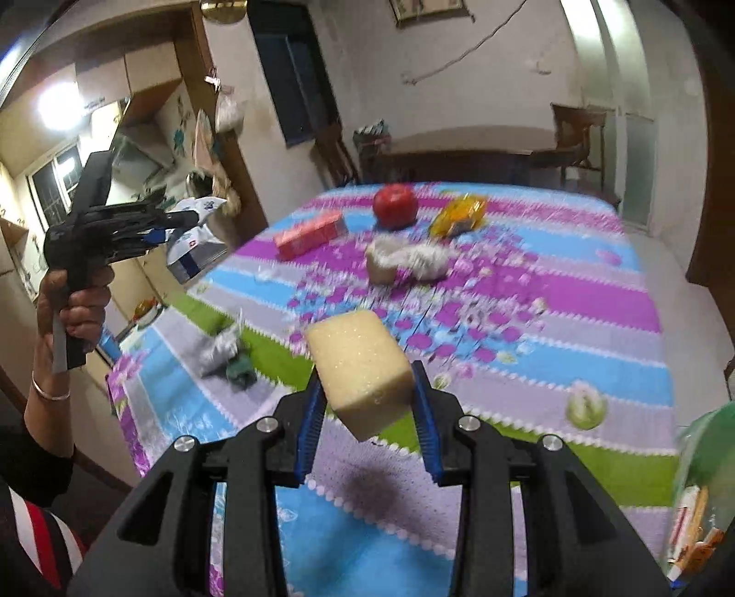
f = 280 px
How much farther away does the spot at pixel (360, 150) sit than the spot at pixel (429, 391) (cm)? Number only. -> 189.6
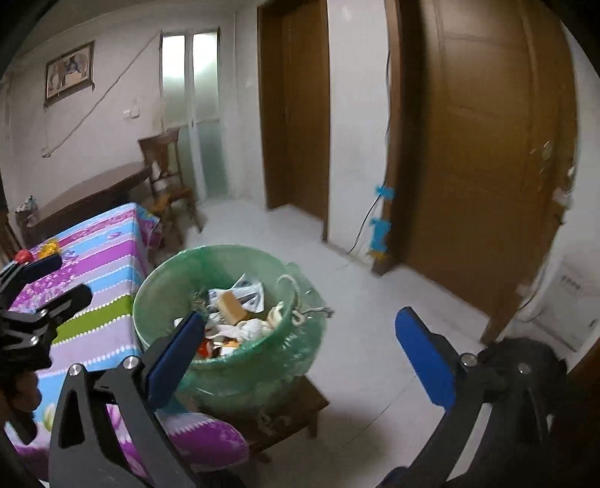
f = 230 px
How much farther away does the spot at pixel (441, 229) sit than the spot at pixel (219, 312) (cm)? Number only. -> 73.1
